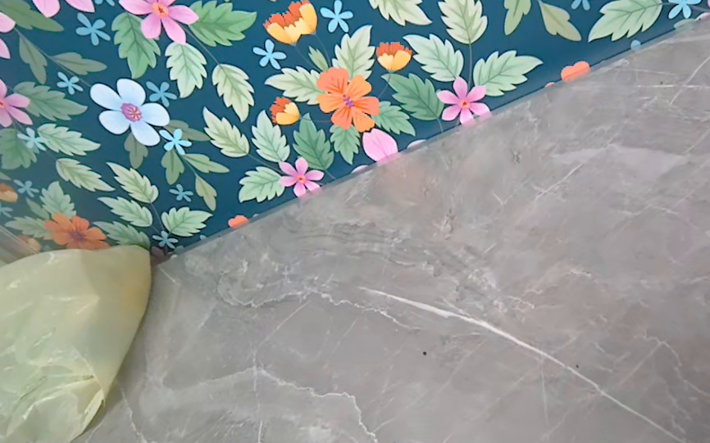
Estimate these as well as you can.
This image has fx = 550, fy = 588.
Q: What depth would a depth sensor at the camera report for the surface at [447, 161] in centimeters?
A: 58.0
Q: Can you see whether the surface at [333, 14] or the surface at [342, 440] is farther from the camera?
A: surface at [333, 14]
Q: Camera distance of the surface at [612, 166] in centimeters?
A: 44.1
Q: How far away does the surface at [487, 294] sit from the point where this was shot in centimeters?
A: 44.1
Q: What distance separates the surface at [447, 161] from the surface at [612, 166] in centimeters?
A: 18.4
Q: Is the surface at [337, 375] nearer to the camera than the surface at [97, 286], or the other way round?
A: surface at [337, 375]
